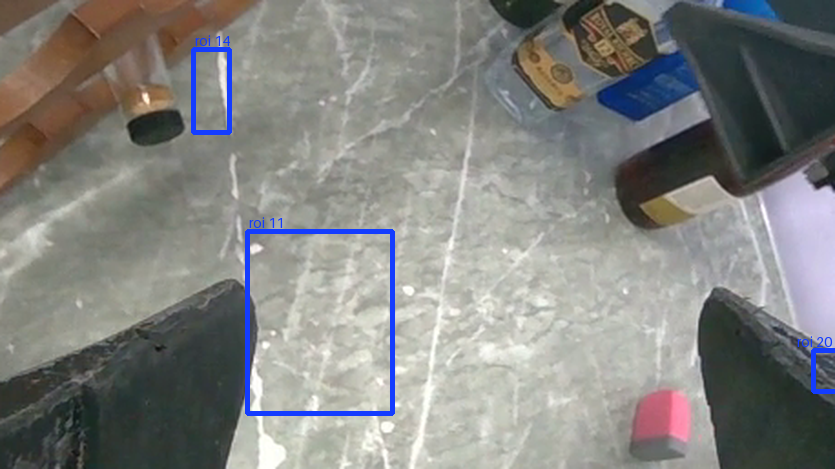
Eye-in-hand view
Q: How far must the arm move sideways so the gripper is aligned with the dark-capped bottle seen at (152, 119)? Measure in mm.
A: Probably 185 mm to the left.
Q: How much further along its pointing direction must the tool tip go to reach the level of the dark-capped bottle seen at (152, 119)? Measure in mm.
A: 217 mm or so.
